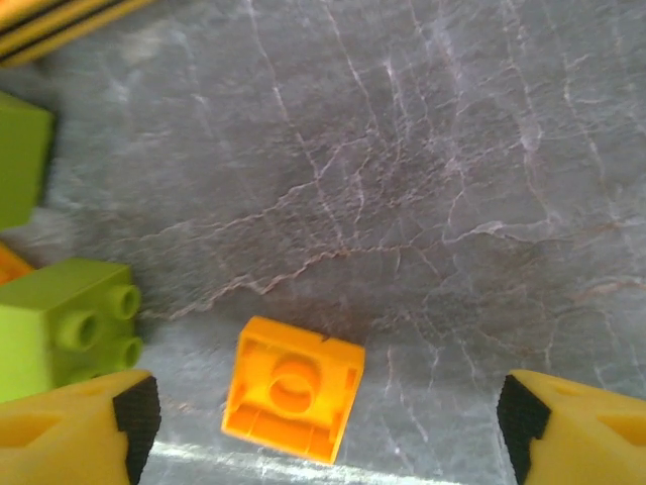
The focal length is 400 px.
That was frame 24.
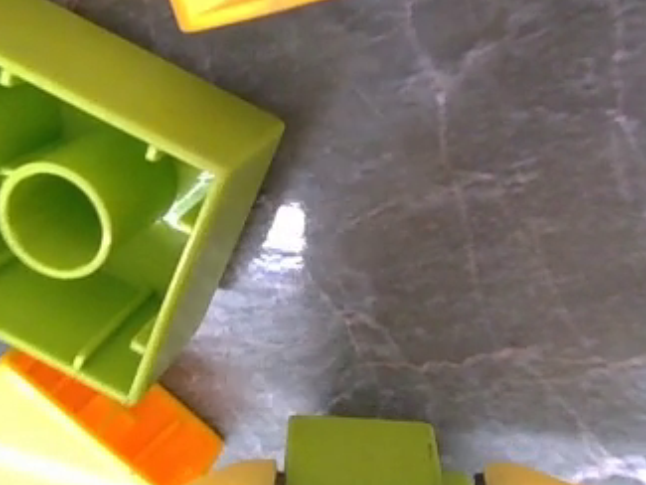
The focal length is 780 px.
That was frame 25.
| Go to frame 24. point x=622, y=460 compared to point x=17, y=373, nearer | Point x=622, y=460 |
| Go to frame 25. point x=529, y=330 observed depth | 9.9 cm |
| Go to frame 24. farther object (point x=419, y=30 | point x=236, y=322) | Point x=236, y=322 |
